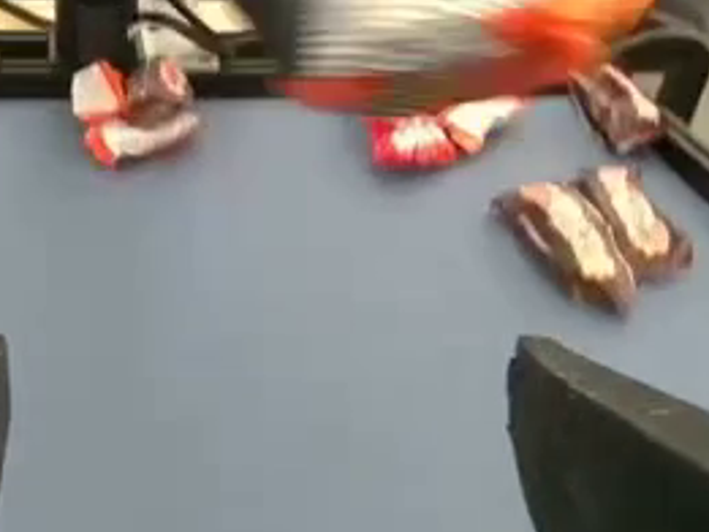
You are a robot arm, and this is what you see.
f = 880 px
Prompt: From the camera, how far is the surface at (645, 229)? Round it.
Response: around 0.50 meters

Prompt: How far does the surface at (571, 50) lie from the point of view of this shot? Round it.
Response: around 0.17 meters

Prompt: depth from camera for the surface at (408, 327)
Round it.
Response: around 0.43 meters

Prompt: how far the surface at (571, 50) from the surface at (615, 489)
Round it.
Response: around 0.10 meters

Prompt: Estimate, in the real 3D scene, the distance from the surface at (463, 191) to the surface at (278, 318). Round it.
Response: around 0.17 meters

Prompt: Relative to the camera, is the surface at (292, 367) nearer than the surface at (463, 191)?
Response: yes

